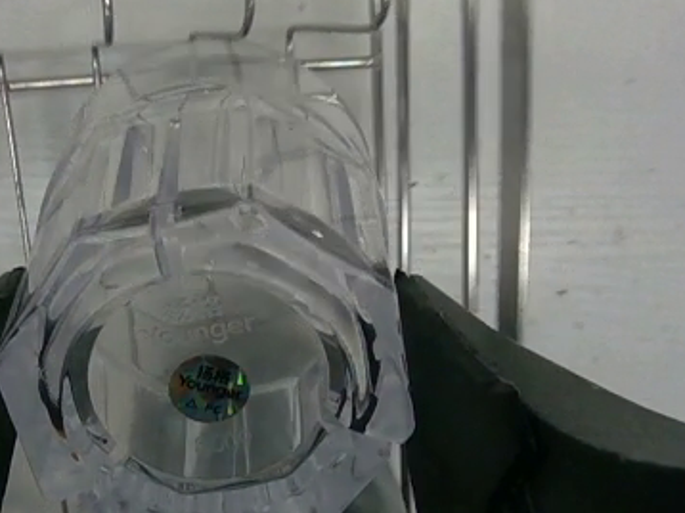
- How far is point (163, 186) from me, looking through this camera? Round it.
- Close to 12 cm.
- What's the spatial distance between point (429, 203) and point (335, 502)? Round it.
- About 16 cm.
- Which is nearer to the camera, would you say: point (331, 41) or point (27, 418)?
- Looks like point (27, 418).
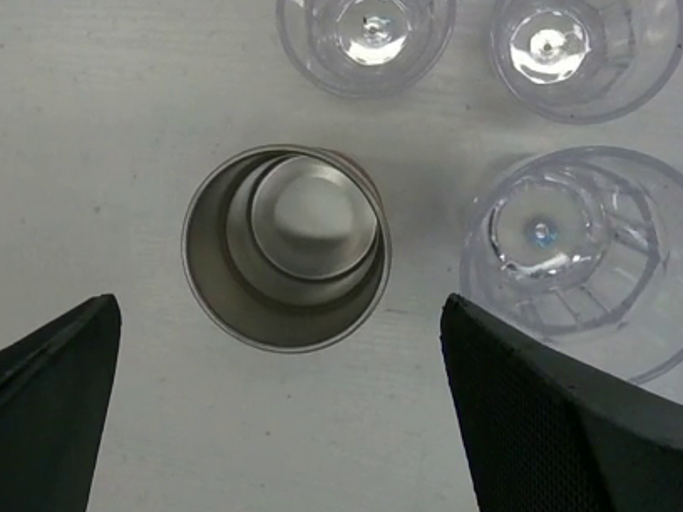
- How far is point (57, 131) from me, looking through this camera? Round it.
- Close to 32 cm.
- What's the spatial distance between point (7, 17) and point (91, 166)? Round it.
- About 9 cm.
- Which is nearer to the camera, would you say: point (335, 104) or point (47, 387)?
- Looks like point (47, 387).
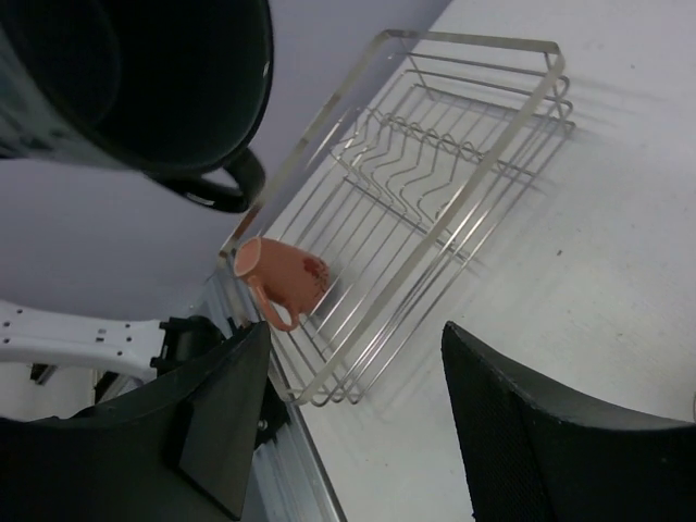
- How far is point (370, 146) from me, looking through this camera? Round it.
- Close to 68 cm.
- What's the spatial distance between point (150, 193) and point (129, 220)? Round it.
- About 6 cm.
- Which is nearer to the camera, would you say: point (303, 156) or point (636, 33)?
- Looks like point (636, 33).
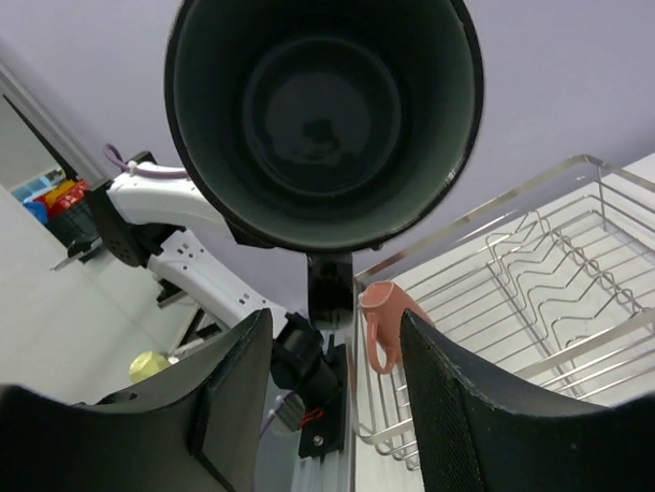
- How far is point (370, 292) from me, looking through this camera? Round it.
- Close to 57 cm.
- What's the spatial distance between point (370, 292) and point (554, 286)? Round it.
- About 26 cm.
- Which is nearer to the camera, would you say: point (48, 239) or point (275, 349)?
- Looks like point (275, 349).
